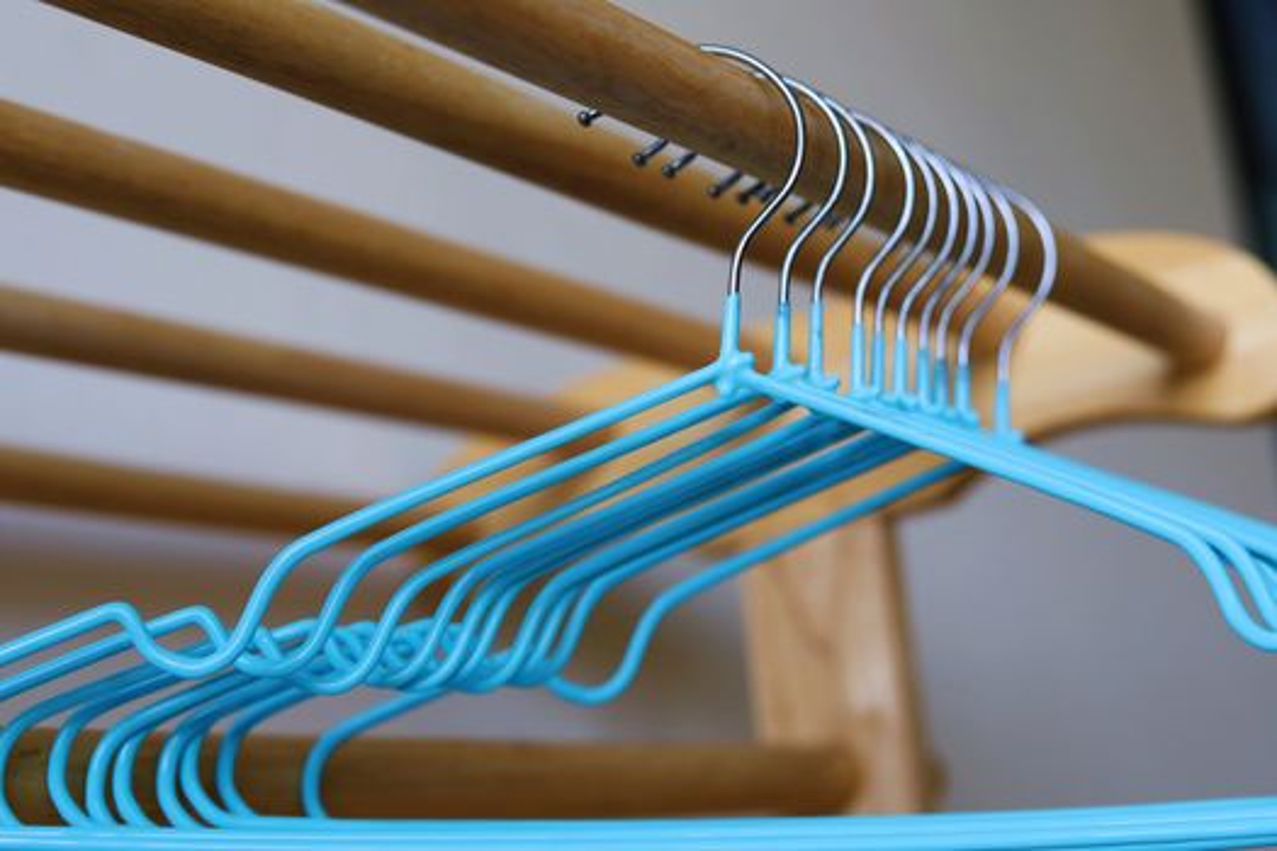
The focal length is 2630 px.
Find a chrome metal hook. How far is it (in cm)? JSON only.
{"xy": [881, 249], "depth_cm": 100.6}
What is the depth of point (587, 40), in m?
0.87
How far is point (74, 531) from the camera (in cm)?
130.3
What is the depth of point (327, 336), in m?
1.50
